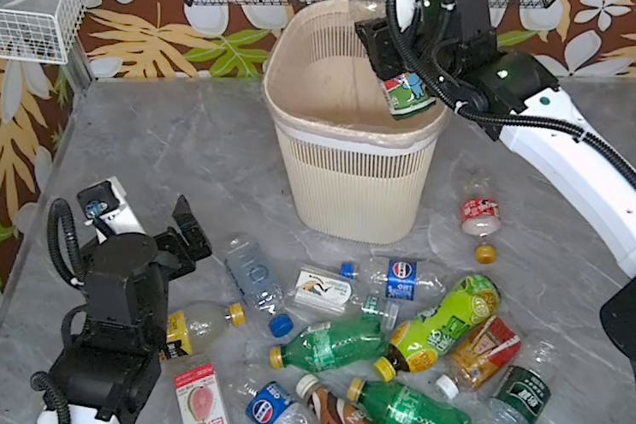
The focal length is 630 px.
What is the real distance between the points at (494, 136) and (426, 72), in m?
0.112
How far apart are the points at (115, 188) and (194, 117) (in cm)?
50.5
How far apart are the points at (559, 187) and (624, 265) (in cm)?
8.9
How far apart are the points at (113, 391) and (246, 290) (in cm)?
36.2
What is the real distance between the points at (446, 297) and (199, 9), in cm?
67.2
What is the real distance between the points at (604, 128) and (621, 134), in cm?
3.0
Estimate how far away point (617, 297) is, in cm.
54.8
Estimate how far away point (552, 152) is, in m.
0.571
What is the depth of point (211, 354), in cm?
89.2
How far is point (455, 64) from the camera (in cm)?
64.9
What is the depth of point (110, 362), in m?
0.567
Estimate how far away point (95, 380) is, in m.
0.553
